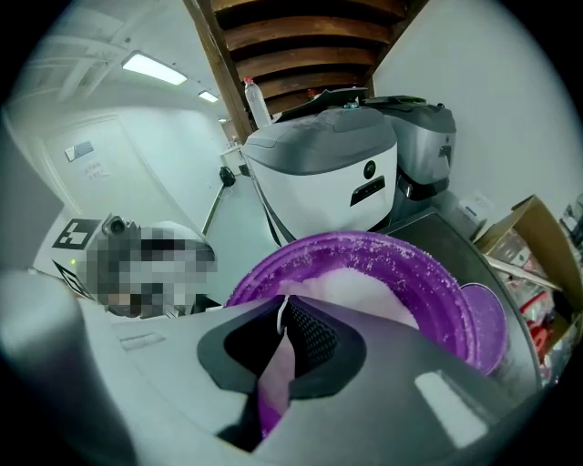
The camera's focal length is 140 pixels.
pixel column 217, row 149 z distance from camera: 330 cm.
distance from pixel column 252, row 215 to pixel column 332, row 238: 209 cm.
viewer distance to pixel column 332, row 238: 11 cm.
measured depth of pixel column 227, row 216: 231 cm.
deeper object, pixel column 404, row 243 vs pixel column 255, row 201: Pixel column 255, row 201.
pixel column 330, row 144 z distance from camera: 27 cm.
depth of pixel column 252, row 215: 210 cm.
